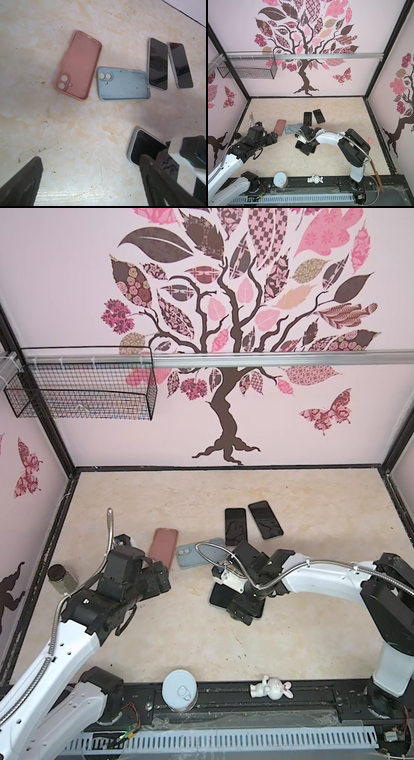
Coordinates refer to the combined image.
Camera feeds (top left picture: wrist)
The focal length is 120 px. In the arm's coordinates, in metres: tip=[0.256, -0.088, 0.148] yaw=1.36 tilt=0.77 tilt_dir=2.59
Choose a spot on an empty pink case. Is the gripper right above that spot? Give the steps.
Empty pink case: at (78, 65)
Going straight down, the gripper lands at: (66, 145)
Gap right in the picture ≈ 0.018 m
Gap up in the picture ≈ 0.157 m
Picture right, in the arm's axes = (cos(yaw), sin(yaw)) = (cos(1.36), sin(1.36)) = (0.209, 0.978)
Picture up, in the arm's axes = (-sin(yaw), cos(yaw)) = (-0.978, 0.209)
Move = gap right · picture right + gap up · picture up = 0.018 · (0.209, 0.978) + 0.157 · (-0.978, 0.209) = (-0.150, 0.050) m
Goal = tip + move = (0.256, -0.088) + (-0.150, 0.050) = (0.106, -0.038) m
Length of the move = √((-0.150)² + 0.050²) = 0.158 m
Lined up (within 0.02 m)? 0.158 ≥ 0.02, so no
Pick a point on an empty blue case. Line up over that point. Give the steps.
Empty blue case: at (124, 84)
Going straight down, the gripper lands at: (66, 145)
Gap right in the picture ≈ 0.138 m
Gap up in the picture ≈ 0.130 m
Picture right, in the arm's axes = (cos(yaw), sin(yaw)) = (cos(1.36), sin(1.36)) = (0.209, 0.978)
Picture up, in the arm's axes = (-sin(yaw), cos(yaw)) = (-0.978, 0.209)
Move = gap right · picture right + gap up · picture up = 0.138 · (0.209, 0.978) + 0.130 · (-0.978, 0.209) = (-0.098, 0.162) m
Goal = tip + move = (0.256, -0.088) + (-0.098, 0.162) = (0.158, 0.074) m
Length of the move = √((-0.098)² + 0.162²) = 0.189 m
Already lined up (within 0.02 m)? 0.189 ≥ 0.02, so no
